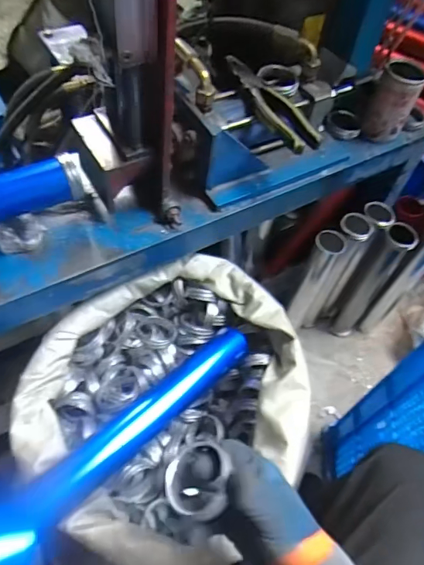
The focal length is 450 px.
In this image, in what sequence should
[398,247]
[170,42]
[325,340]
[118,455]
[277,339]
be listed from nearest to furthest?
[170,42], [118,455], [277,339], [398,247], [325,340]

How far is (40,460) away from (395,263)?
70.8cm

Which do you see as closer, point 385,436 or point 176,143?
point 176,143

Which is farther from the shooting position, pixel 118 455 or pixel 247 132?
pixel 247 132

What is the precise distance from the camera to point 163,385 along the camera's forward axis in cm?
59.1

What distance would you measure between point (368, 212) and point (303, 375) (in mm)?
421

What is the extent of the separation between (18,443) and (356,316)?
792mm

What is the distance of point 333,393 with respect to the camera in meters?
1.04

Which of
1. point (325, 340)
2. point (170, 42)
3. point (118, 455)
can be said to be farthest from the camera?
point (325, 340)

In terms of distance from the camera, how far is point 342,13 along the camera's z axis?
696 millimetres

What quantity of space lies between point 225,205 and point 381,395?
16.09 inches

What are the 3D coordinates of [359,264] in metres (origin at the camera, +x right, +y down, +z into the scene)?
(0.299, -0.037, 0.905)

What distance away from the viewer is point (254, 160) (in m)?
0.65

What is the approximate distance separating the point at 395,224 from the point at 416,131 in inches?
6.59

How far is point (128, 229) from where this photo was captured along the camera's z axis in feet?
1.92

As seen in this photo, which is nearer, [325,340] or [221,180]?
[221,180]

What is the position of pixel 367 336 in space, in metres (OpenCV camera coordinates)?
(0.382, 0.132, 1.093)

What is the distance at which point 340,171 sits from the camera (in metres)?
0.70

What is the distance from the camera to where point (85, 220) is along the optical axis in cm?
57.7

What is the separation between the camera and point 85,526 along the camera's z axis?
46.4cm

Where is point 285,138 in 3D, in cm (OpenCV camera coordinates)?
(9.4, -18.4, 57.2)

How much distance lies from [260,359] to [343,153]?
1.159 ft

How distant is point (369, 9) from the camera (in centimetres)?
67.0
